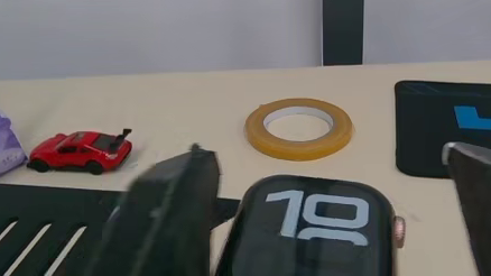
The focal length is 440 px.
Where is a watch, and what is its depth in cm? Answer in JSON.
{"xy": [305, 274], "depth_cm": 8.9}
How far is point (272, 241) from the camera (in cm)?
9.6
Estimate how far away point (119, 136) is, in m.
0.43
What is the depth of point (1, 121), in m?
0.40
